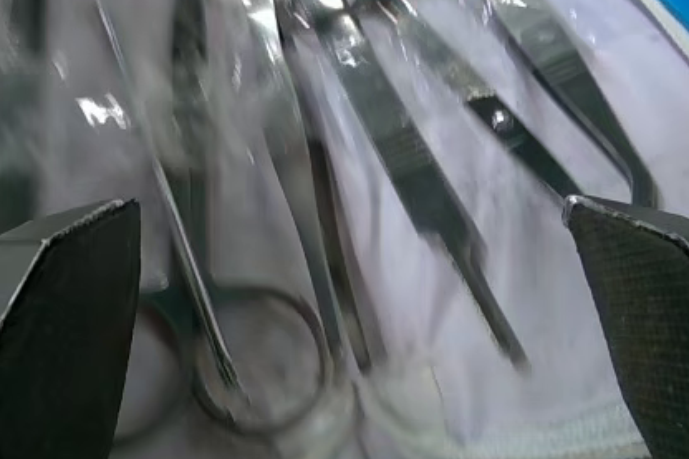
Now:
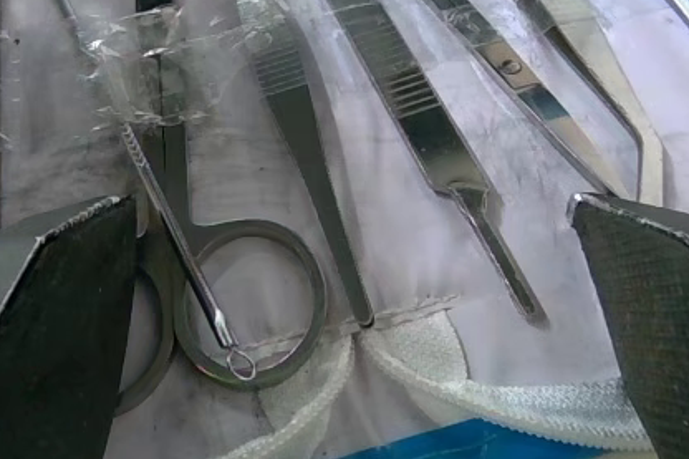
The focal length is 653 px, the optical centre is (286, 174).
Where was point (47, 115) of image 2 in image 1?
[84, 150]
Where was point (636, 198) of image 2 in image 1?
hidden
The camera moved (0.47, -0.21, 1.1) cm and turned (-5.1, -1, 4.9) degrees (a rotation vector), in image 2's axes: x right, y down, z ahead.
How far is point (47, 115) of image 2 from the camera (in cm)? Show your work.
Same point in image 1: (84, 150)
Lens distortion: small
With the camera's turn undone = (84, 150) rotated by (5.1, 1, -4.9) degrees = (91, 109)
Disparity in x = 91 - 47 = 44 px
Pixels from centre = 91 - 286 = -195 px
Depth = (focal length * move right - pixels from centre * move ahead) / disparity = (653 * 0.47 - (-195) * 1.1) / 44 = (306.91 - (-214.5)) / 44 = 521.41 / 44 = 11.9 cm
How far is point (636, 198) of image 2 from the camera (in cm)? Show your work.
Same point in image 1: hidden, so can't triangulate
Estimated depth: about 10.2 cm
